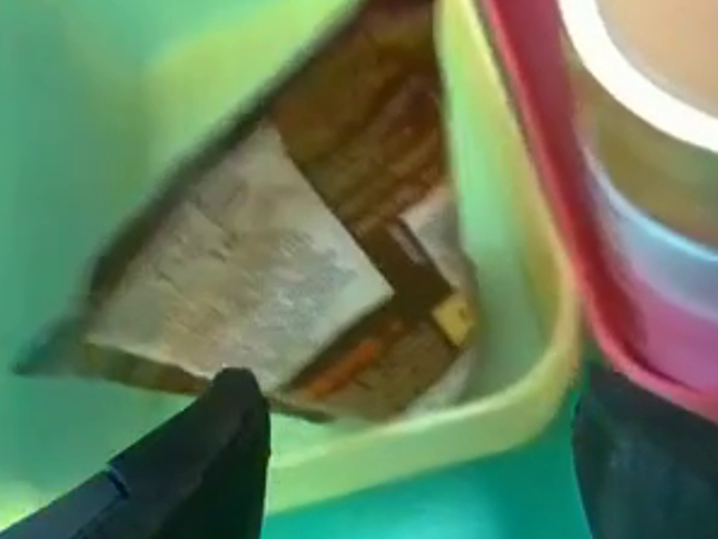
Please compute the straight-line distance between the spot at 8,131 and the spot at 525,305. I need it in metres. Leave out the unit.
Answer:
0.156
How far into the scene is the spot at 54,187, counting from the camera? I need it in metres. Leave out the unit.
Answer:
0.234
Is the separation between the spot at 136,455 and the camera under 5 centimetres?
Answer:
nope
